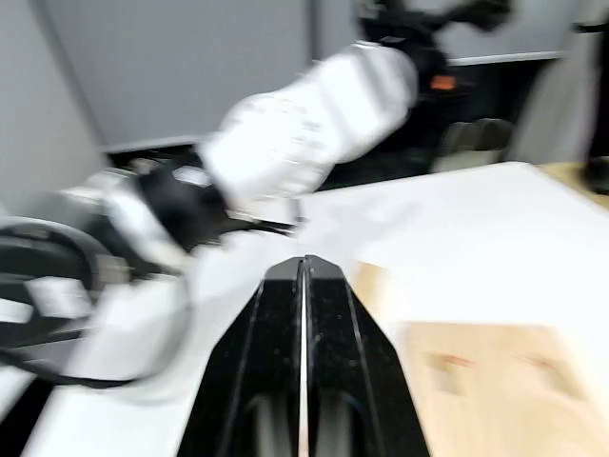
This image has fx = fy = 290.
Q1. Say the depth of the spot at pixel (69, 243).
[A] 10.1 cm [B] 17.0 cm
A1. [B]

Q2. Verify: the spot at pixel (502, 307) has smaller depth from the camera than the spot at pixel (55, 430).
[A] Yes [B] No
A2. [B]

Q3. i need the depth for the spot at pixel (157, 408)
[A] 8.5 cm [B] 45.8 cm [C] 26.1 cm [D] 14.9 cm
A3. [C]

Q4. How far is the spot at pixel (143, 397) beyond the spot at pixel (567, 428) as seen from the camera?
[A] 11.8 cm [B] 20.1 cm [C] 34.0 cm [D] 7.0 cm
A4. [D]

